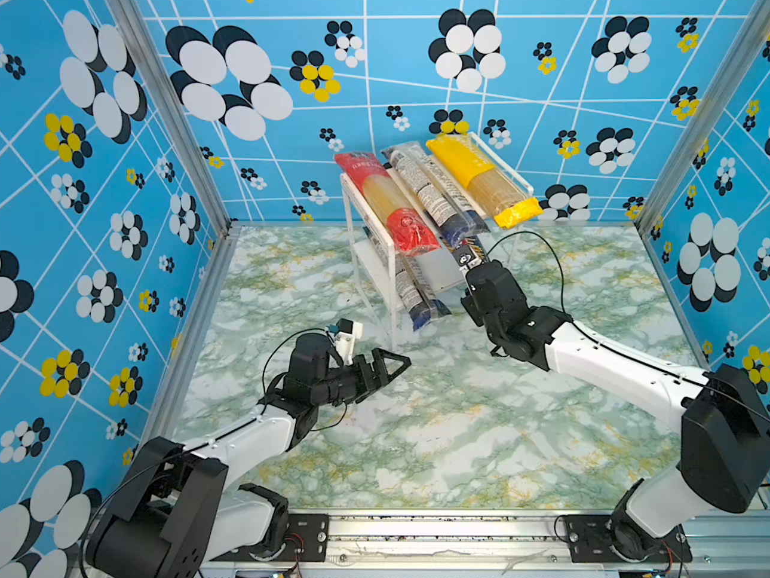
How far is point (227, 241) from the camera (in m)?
1.22
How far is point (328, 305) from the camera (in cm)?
105.9
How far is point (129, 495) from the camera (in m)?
0.44
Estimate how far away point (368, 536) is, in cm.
76.8
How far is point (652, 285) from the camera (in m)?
1.09
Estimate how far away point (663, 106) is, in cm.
98.6
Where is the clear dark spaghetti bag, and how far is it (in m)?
(416, 289), 0.846 m
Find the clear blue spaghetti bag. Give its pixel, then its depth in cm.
(412, 165), 81.3 cm
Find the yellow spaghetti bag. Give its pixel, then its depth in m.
(493, 183), 0.780 m
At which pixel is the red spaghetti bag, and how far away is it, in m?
(410, 234), 0.683 m
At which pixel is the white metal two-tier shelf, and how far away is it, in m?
(370, 262), 0.893 m
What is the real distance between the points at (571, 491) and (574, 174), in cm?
73.1
